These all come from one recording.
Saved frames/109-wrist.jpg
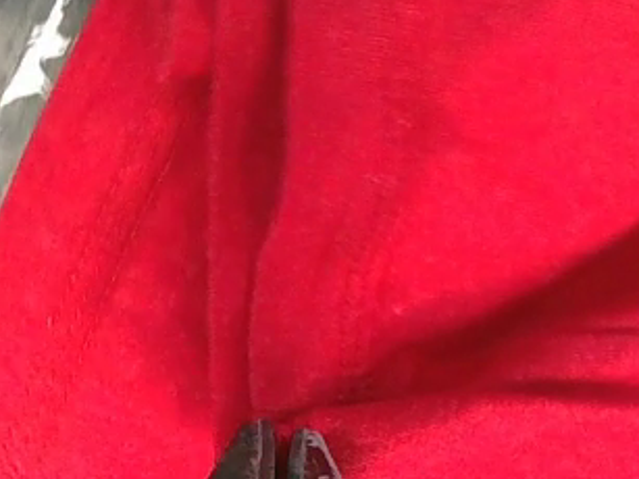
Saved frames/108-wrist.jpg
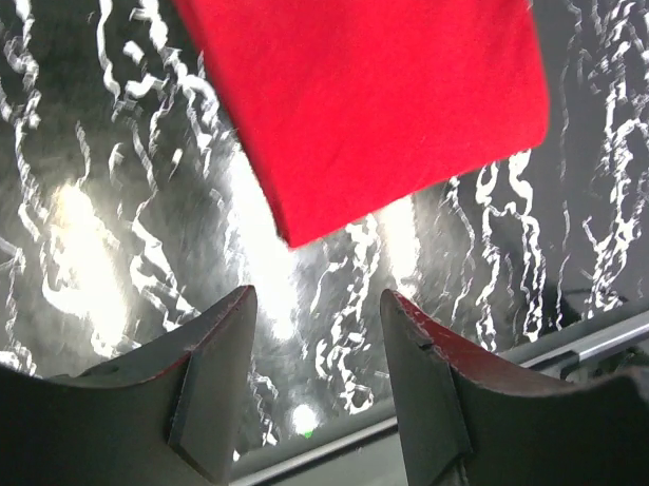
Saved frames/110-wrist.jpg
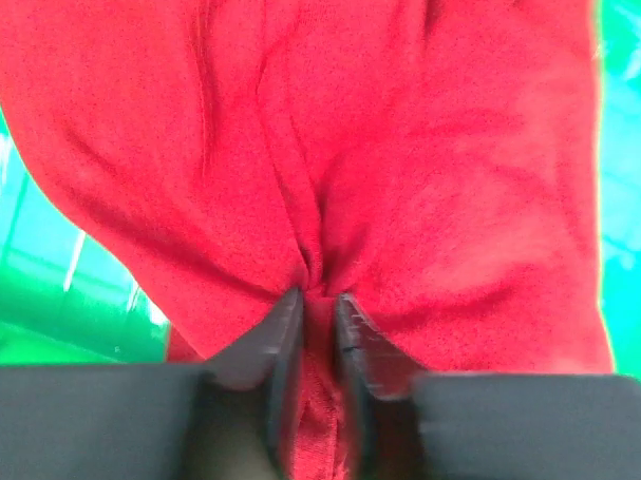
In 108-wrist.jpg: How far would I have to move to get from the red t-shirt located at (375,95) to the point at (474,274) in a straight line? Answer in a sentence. The red t-shirt located at (375,95) and the point at (474,274) are 8 in apart.
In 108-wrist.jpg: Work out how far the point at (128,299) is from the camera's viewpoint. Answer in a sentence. In camera coordinates, the point at (128,299) has a depth of 11 in.
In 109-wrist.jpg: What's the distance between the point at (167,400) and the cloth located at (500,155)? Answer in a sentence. A straight line from the point at (167,400) to the cloth located at (500,155) would be 3 in long.
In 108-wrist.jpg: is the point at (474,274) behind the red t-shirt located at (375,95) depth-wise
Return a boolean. true
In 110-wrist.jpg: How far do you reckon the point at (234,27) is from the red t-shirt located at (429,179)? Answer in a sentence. distance from the point at (234,27) to the red t-shirt located at (429,179) is roughly 3 in
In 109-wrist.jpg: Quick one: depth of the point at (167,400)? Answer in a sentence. By my estimate, the point at (167,400) is 6 in from the camera.
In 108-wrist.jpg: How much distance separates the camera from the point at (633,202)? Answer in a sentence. The point at (633,202) appears at a camera distance of 18 in.
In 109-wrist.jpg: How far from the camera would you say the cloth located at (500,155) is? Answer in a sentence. The range from the camera to the cloth located at (500,155) is 6 in.
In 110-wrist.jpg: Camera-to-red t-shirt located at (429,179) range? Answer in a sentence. The scene depth at the red t-shirt located at (429,179) is 6 in.
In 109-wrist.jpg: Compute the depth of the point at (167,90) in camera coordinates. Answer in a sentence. Looking through the camera, the point at (167,90) is about 6 in away.
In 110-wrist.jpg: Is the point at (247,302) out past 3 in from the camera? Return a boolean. true
